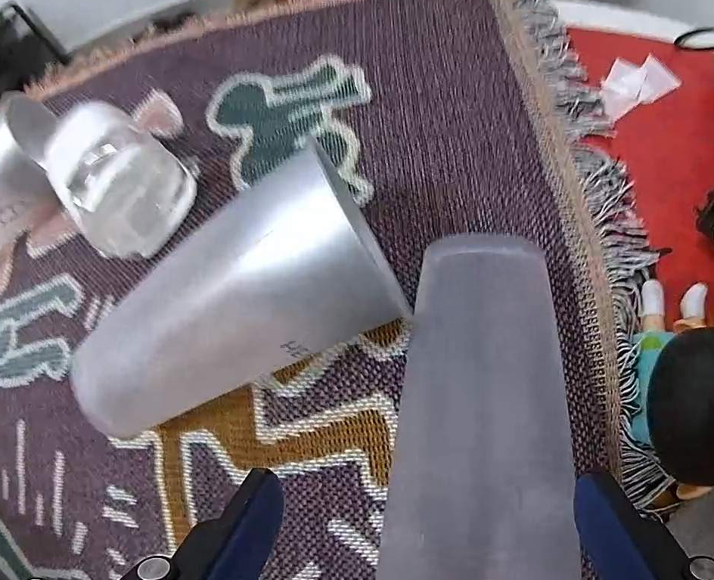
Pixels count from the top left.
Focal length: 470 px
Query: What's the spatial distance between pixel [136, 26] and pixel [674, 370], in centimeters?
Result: roughly 195.3 cm
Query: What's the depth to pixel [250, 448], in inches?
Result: That's 8.6 in.
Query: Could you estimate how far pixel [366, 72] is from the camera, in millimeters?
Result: It's about 281 mm away.
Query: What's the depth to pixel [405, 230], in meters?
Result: Close to 0.240 m.
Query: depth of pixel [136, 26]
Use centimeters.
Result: It's about 144.9 cm away.
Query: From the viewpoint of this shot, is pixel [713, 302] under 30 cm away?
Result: Yep
